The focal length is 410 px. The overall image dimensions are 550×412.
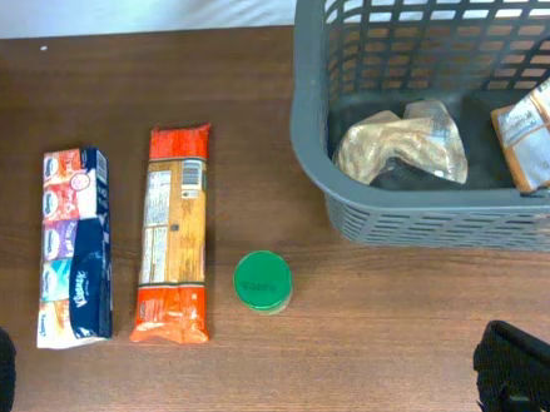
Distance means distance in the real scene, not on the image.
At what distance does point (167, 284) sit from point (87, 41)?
1.564 feet

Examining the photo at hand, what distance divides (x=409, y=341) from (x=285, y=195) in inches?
9.82

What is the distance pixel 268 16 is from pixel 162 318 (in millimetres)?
504

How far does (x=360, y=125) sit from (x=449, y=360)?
0.304 m

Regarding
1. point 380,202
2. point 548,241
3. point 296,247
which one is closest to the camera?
point 380,202

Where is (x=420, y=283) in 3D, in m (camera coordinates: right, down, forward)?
(0.188, 0.100, 0.527)

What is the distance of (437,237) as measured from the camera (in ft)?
1.436

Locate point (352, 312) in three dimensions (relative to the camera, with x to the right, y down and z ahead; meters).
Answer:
(0.099, 0.136, 0.520)

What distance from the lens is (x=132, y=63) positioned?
686mm

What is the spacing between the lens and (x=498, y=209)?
27.0 centimetres

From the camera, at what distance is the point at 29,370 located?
0.069m

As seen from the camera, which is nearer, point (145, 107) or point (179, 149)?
point (179, 149)

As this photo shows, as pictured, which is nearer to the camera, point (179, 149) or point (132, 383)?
point (132, 383)

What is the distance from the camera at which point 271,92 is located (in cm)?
64.5

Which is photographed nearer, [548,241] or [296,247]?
[548,241]

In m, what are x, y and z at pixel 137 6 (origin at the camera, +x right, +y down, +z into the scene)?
(-0.226, -0.326, 0.659)

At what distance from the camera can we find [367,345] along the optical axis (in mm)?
505

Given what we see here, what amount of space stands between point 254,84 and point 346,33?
0.206 meters

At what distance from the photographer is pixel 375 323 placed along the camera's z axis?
0.514 meters

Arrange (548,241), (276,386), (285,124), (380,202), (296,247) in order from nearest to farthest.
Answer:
(380,202) → (548,241) → (276,386) → (296,247) → (285,124)

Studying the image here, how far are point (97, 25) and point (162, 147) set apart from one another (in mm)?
289

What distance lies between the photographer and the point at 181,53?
0.685 meters

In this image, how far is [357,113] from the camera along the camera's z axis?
58.5cm
